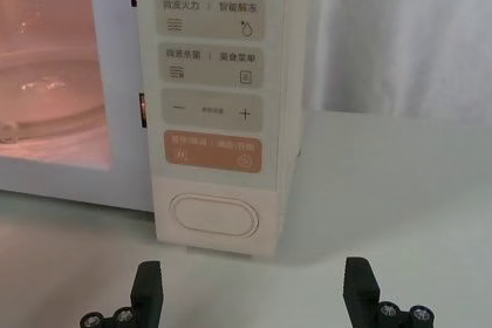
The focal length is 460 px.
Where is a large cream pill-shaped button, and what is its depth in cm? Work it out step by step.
Location: (204, 213)
Edge pixels: (170, 209), (257, 221)
Apparent span = √((257 - 170)² + (221 - 209)²) = 88 px
Actual span ≈ 5.6 cm
Depth = focal length · actual span / apparent span = 460 · 5.6 / 88 = 29.3 cm
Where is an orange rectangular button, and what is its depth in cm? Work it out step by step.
Location: (189, 149)
Edge pixels: (165, 147), (261, 156)
Apparent span = √((261 - 165)² + (156 - 147)²) = 96 px
Actual span ≈ 5.7 cm
Depth = focal length · actual span / apparent span = 460 · 5.7 / 96 = 27.3 cm
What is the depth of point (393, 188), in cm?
39.3
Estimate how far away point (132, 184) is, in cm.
29.8
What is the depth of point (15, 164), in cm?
34.7
